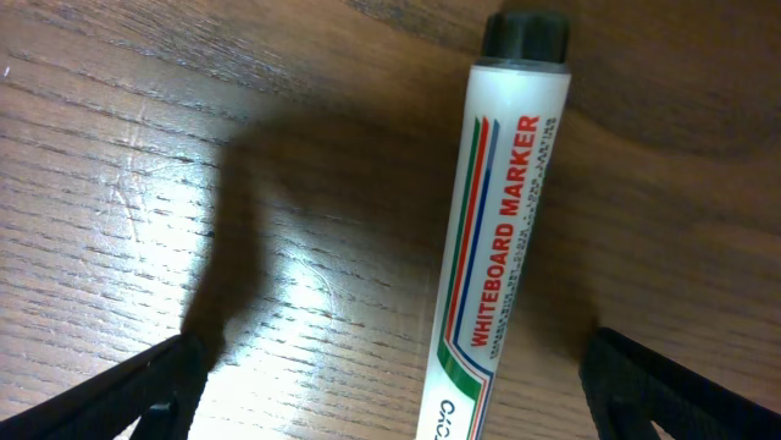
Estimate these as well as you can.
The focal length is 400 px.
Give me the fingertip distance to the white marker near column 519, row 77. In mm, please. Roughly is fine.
69
